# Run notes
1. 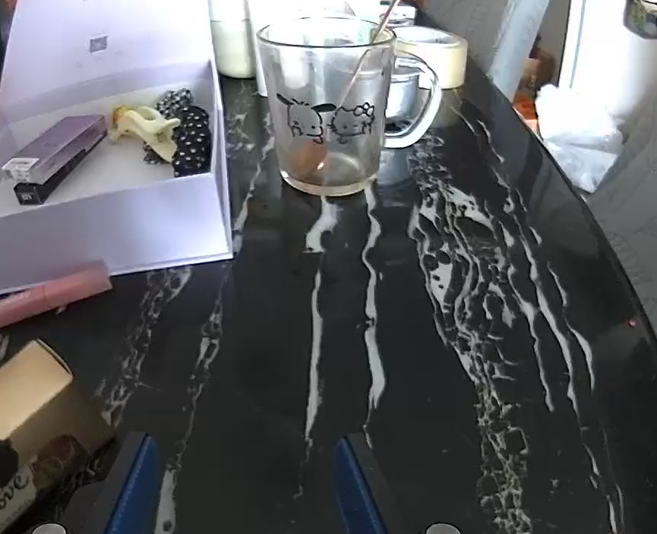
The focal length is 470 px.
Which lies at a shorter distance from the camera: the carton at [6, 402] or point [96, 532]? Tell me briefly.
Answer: Point [96, 532], by the look of it.
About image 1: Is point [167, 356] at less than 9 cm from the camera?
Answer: no
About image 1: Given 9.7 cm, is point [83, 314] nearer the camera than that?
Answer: no
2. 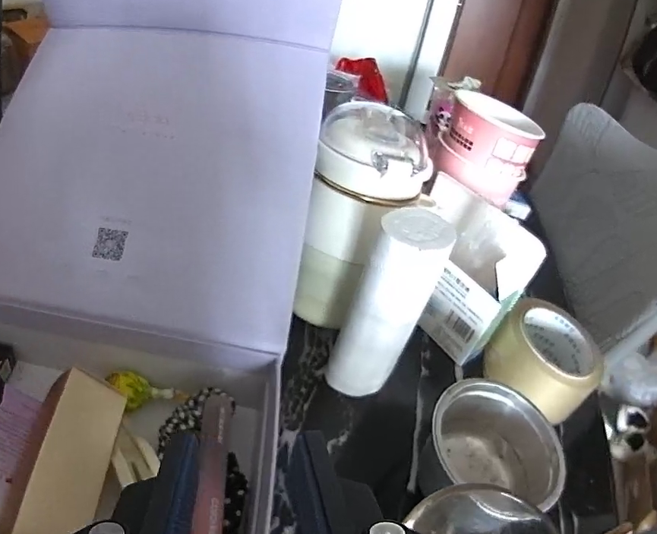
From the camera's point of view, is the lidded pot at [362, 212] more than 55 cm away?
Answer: no
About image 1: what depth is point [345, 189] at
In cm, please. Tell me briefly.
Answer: Approximately 31.2 cm.
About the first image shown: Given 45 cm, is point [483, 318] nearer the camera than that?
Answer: yes
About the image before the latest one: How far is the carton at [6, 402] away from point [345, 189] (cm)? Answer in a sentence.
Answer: The distance is about 23.9 cm.
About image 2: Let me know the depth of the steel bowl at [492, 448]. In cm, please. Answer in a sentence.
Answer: It's roughly 29.5 cm from the lens.
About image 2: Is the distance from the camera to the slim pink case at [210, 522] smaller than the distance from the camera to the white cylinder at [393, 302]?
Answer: yes
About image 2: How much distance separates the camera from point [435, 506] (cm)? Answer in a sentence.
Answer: It's 15.1 cm away.
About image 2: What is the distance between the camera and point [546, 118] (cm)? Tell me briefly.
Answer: Roughly 293.4 cm.
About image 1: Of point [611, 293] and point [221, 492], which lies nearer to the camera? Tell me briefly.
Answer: Closer: point [221, 492]
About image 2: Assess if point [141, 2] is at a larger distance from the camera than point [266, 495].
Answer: yes
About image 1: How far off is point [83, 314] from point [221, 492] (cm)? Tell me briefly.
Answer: Looks like 13.4 cm.
